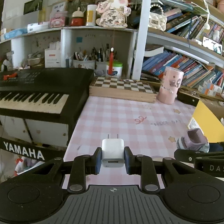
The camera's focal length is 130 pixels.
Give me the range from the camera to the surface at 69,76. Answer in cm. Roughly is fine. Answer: around 58 cm
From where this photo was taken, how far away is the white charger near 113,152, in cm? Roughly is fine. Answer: around 13 cm
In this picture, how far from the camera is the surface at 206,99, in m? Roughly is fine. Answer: around 0.68 m
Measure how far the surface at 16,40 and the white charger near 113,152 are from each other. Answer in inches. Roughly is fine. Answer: around 38 in
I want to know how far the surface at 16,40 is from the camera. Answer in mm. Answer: around 592 mm
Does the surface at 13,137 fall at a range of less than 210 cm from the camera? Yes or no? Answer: yes
